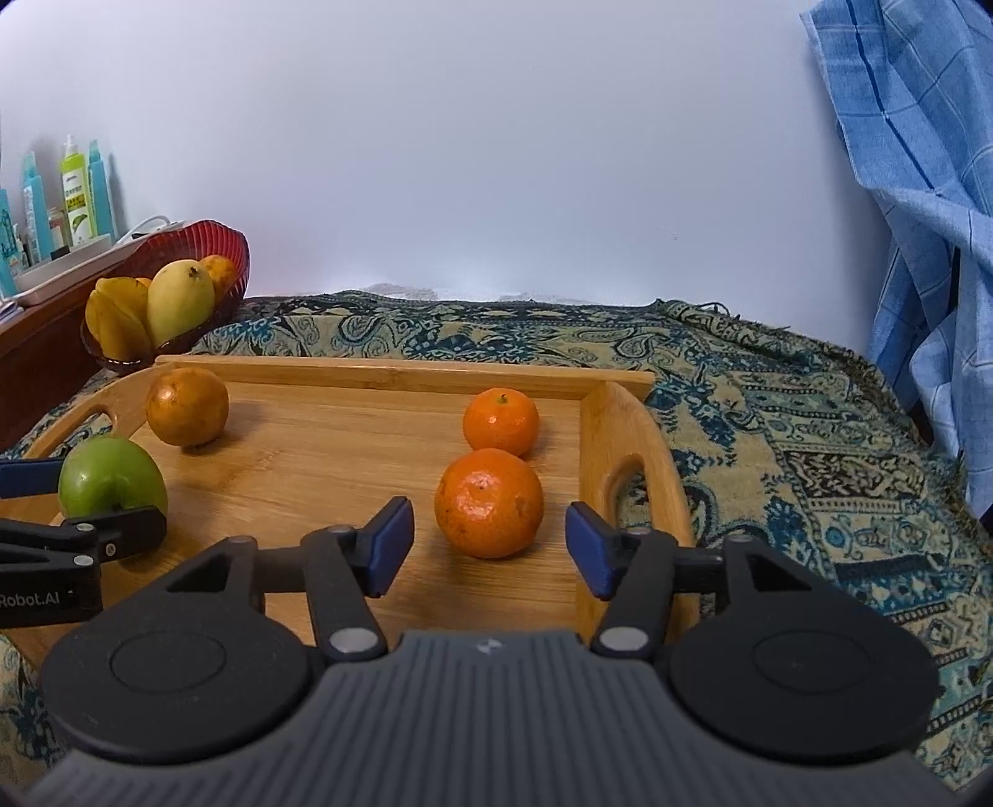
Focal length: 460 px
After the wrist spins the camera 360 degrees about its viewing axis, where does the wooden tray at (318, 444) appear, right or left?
Left
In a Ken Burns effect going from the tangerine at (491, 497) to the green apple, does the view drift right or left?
Left
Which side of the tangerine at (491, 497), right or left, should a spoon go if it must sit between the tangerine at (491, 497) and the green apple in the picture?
Left
